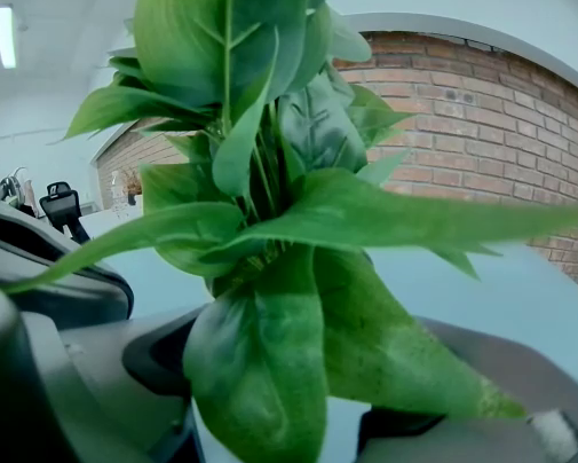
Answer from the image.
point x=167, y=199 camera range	9.9 centimetres
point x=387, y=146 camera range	49.4 centimetres
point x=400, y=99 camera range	42.2 centimetres
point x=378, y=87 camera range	43.4 centimetres
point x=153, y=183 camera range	9.8 centimetres
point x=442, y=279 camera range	21.1 centimetres
